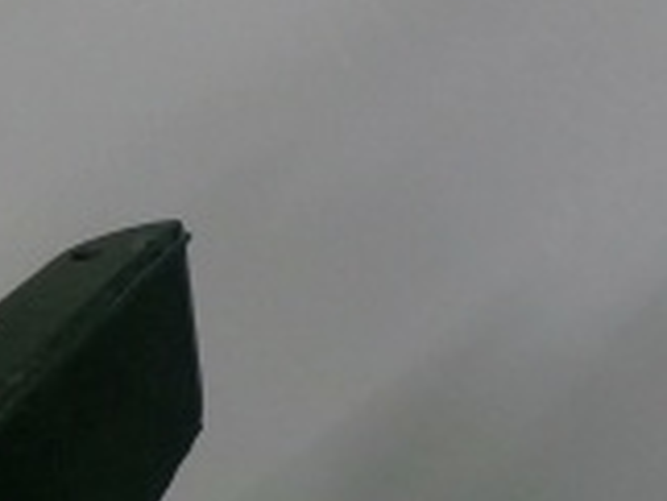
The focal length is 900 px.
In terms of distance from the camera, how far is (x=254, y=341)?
14.6cm

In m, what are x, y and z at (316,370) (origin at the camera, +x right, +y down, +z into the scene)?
(-0.002, 0.018, 0.141)

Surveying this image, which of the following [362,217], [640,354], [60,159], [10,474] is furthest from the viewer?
[60,159]

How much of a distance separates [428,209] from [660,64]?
0.047 metres

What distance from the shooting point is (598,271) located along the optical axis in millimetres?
135

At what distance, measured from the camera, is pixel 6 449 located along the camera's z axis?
6.8 centimetres

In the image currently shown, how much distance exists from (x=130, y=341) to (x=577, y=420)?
69 millimetres

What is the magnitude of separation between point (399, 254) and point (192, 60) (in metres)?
0.058

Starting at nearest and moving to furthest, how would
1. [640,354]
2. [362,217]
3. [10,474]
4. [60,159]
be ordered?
[10,474], [640,354], [362,217], [60,159]

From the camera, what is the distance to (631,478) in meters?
0.122

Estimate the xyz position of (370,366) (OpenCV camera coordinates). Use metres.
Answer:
(0.006, 0.018, 0.139)

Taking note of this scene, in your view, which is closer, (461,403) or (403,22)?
(461,403)

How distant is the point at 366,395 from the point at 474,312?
0.020 m

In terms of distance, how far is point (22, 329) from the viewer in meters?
0.078

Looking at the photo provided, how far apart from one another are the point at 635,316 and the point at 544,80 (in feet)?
0.148

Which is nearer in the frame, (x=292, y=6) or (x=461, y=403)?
(x=461, y=403)

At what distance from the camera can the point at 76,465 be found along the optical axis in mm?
77

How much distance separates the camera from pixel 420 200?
148 millimetres

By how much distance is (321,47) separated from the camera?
16.6 centimetres

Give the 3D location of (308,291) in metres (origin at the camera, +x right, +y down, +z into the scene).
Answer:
(-0.003, 0.007, 0.147)

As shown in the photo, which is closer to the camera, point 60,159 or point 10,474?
point 10,474

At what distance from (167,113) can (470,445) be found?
0.268 feet

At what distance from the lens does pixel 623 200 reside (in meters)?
0.138
